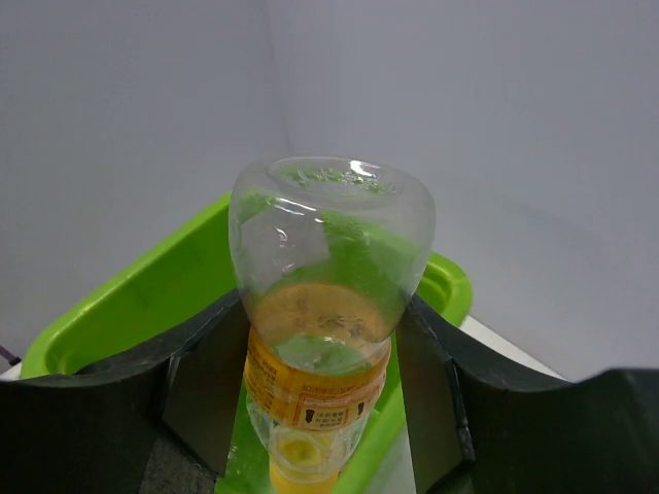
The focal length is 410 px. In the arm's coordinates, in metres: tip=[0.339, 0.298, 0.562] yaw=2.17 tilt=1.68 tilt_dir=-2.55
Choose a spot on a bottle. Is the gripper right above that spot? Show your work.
Bottle: pixel (316, 344)
Spot straight below the gripper: (346, 458)
Error right in the picture ≈ 0.000 m
Error up in the picture ≈ -0.028 m (measured in the arm's xy plane; from this camera angle, the point appears above the landing spot)
Picture right, in the arm's axes = (cos(yaw), sin(yaw)) = (cos(2.17), sin(2.17)) = (-0.564, 0.826)
Picture up, in the arm's axes = (-sin(yaw), cos(yaw)) = (-0.826, -0.564)
Move = error right * picture right + error up * picture up = 0.000 * (-0.564, 0.826) + (-0.028) * (-0.826, -0.564) = (0.023, 0.016) m
Goal = tip + move = (0.339, 0.298) + (0.023, 0.016) = (0.362, 0.314) m
Length of the move = sqrt(0.023^2 + 0.016^2) = 0.028 m
Lined up (within 0.02 m)? 0.028 >= 0.02, so no
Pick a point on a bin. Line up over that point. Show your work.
Bin: pixel (183, 273)
Spot straight below the gripper: (346, 458)
Error right in the picture ≈ -0.175 m
Error up in the picture ≈ 0.197 m
Picture right, in the arm's axes = (cos(yaw), sin(yaw)) = (cos(2.17), sin(2.17)) = (-0.564, 0.826)
Picture up, in the arm's axes = (-sin(yaw), cos(yaw)) = (-0.826, -0.564)
Move = error right * picture right + error up * picture up = -0.175 * (-0.564, 0.826) + 0.197 * (-0.826, -0.564) = (-0.064, -0.256) m
Goal = tip + move = (0.339, 0.298) + (-0.064, -0.256) = (0.275, 0.042) m
Length of the move = sqrt((-0.064)^2 + (-0.256)^2) = 0.264 m
Lined up to begin with (within 0.02 m)? 0.264 >= 0.02, so no
